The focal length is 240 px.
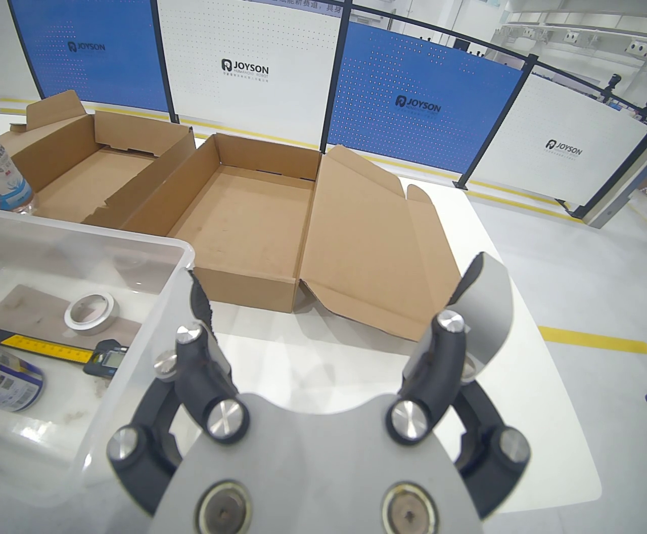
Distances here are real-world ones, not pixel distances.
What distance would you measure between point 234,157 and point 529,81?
2.498 metres

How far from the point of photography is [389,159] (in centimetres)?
237.5

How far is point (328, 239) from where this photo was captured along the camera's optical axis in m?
0.319

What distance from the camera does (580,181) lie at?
2.231m

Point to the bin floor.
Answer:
(30, 303)

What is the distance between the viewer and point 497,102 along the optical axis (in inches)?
74.70

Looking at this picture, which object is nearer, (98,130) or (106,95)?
(98,130)

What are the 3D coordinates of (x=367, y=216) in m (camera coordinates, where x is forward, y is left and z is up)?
(0.400, -0.073, 0.068)

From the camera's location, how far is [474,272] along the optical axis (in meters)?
0.094

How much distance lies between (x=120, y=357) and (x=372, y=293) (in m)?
0.275

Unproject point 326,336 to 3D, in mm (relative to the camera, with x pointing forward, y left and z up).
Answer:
(296, -4, -97)

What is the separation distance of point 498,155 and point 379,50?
4.683 feet

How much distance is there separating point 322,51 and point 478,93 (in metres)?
1.300

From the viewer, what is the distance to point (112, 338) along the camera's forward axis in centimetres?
24.8

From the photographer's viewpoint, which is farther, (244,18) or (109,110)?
(109,110)

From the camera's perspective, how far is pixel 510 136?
2.064m

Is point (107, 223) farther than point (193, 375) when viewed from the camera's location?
Yes

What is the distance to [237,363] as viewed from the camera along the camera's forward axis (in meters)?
0.258
